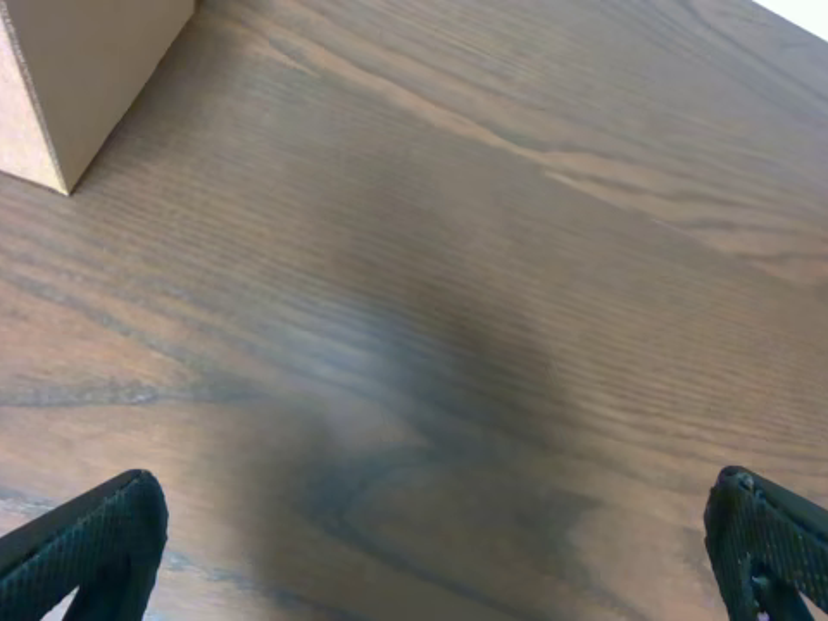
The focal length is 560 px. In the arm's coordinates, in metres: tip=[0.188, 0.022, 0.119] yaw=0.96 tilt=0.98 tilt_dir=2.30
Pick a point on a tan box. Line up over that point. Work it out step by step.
Tan box: pixel (14, 75)
Going straight down, the gripper lands at: (311, 570)
Offset right in the image ≈ -0.121 m
Offset up in the image ≈ 0.134 m
Image right, in the arm's axes = (cos(yaw), sin(yaw)) = (cos(0.96), sin(0.96)) = (0.574, 0.819)
Image up, in the arm's axes = (-sin(yaw), cos(yaw)) = (-0.819, 0.574)
Move = offset right × image right + offset up × image up = -0.121 × (0.574, 0.819) + 0.134 × (-0.819, 0.574) = (-0.179, -0.022) m
Goal = tip + move = (0.188, 0.022) + (-0.179, -0.022) = (0.009, 0.000) m
Length of the move = √((-0.179)² + (-0.022)²) = 0.180 m
Lined up already (within 0.02 m)? 0.180 ≥ 0.02, so no
